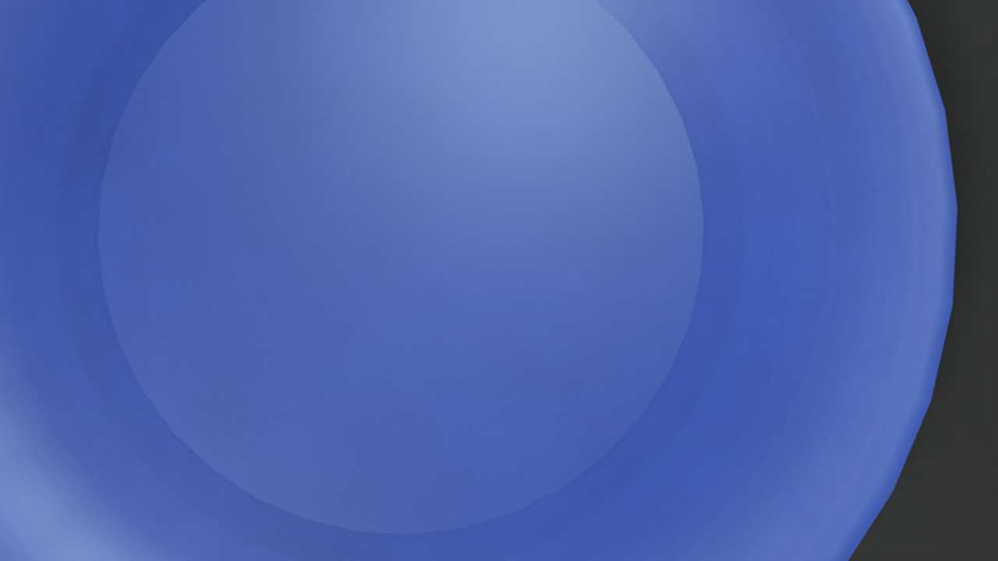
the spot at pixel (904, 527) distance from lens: 28.5 centimeters
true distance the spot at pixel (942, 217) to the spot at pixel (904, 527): 6.2 centimeters
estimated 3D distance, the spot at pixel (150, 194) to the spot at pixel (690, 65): 10.7 centimeters
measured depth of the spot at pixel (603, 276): 28.2 centimeters
